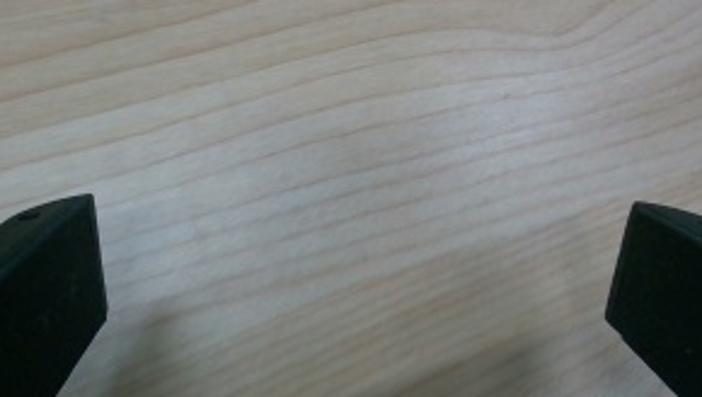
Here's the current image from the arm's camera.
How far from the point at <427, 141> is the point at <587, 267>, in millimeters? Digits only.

45

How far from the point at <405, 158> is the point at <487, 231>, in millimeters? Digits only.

25

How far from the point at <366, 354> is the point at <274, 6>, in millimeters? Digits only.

94

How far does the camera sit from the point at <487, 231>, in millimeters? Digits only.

120

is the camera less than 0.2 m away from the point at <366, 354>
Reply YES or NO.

YES

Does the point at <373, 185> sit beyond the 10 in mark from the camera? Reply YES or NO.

NO

